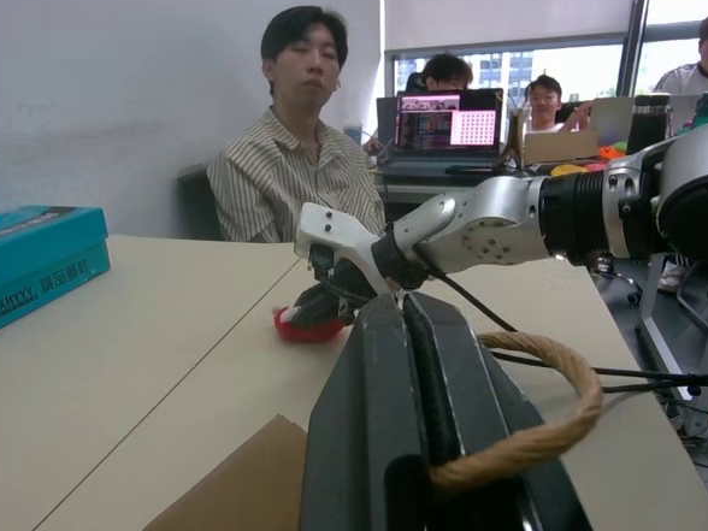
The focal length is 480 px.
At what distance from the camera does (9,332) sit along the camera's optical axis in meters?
0.500

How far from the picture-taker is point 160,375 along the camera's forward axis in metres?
0.428

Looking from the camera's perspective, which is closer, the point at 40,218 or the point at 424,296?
the point at 424,296

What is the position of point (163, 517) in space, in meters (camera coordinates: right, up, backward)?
(-0.067, -0.089, -0.163)

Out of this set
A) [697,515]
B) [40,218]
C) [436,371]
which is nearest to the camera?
[436,371]

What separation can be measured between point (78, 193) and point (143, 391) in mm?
526

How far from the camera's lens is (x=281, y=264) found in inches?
26.31

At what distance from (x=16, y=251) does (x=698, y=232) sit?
2.089 feet

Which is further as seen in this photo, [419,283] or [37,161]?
[37,161]

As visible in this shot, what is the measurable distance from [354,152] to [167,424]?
922 millimetres

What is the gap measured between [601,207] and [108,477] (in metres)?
0.370

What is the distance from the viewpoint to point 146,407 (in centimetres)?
38.5

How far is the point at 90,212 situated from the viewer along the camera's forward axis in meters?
0.633

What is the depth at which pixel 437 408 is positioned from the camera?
6.5 cm

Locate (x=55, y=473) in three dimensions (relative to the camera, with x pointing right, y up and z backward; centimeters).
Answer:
(-20.5, -14.3, -31.9)

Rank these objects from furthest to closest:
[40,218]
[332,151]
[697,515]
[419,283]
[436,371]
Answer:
[332,151], [40,218], [419,283], [697,515], [436,371]

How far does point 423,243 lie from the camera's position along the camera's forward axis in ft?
1.221

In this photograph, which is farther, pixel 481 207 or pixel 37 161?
pixel 37 161

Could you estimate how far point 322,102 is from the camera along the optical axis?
104.3cm

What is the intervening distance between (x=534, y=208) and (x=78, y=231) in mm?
564

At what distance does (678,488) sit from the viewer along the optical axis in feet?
1.004

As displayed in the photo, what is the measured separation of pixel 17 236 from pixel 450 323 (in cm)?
61.0

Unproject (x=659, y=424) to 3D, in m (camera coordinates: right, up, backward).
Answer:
(0.232, -0.121, -0.359)
